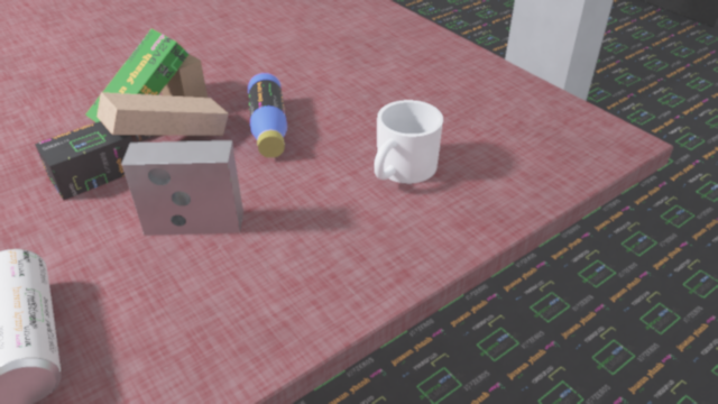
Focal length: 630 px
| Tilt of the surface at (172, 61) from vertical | 0 degrees |
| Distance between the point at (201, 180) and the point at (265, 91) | 0.211 metres |
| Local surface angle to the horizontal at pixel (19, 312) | 20 degrees |
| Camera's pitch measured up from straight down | 49 degrees |
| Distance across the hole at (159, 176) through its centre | 0.021 metres |
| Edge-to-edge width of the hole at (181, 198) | 0.019 metres |
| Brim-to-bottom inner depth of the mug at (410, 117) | 0.061 metres |
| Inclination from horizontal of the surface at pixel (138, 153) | 0 degrees |
